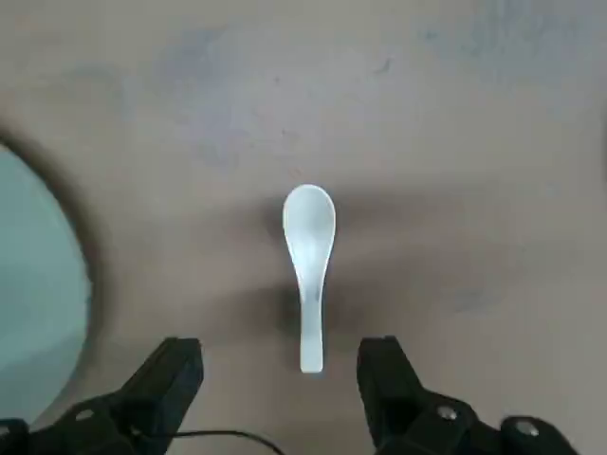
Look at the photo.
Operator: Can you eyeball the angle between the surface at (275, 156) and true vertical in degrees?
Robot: 90 degrees
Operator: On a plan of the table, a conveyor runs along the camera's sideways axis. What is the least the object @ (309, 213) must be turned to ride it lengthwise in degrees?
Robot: 90 degrees
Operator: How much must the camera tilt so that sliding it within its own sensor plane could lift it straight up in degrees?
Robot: 80 degrees
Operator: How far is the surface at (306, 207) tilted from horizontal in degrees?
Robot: 7 degrees
